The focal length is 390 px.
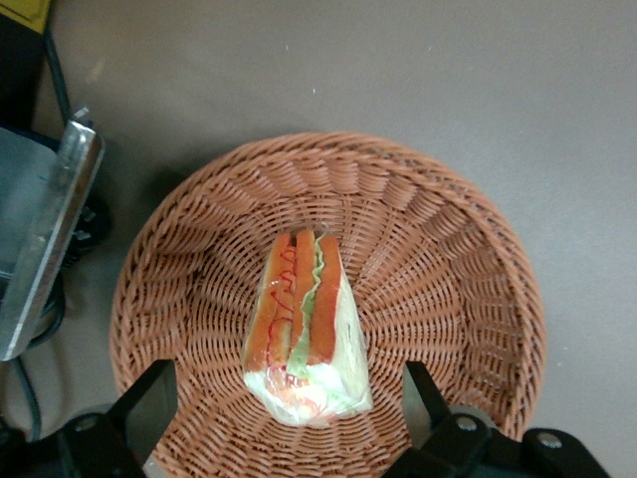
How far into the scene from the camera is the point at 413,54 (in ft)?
0.924

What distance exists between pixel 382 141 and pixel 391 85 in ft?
0.249

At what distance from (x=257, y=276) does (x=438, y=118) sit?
182 mm

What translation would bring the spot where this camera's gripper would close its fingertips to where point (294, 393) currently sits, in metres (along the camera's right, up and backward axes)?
(-0.001, -0.020, -0.024)

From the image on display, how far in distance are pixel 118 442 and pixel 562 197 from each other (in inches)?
12.61

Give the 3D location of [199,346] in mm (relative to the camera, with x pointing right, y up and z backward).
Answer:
(-96, -81, -305)

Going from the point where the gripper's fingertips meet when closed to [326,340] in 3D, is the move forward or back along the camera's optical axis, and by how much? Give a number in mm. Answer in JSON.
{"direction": "forward", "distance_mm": 26}

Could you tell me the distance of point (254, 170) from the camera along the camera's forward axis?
250 mm

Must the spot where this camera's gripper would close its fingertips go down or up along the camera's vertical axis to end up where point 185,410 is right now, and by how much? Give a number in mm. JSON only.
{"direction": "down", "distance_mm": 77}

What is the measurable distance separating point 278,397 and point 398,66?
0.240 metres

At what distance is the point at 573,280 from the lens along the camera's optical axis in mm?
305

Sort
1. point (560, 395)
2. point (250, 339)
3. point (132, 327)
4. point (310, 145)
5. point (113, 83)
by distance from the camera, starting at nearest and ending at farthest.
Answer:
1. point (250, 339)
2. point (310, 145)
3. point (132, 327)
4. point (113, 83)
5. point (560, 395)

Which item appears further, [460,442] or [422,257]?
[422,257]

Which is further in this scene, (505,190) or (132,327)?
(505,190)

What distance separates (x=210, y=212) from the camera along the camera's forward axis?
267mm

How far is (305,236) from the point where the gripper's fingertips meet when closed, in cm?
11.8

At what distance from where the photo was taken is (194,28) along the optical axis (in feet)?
0.929

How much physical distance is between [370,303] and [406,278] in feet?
0.109

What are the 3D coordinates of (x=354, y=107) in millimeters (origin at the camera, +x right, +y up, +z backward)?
(25, 103, -288)

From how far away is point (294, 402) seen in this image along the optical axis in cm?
19.1

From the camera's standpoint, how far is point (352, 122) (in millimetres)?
290

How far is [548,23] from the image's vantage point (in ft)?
0.907

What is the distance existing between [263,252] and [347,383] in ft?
0.421

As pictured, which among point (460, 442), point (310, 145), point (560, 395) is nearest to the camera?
point (460, 442)

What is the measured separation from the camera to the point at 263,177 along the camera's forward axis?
0.258 metres

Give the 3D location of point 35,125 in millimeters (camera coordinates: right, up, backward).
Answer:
(-221, 92, -297)

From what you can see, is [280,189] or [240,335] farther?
[240,335]
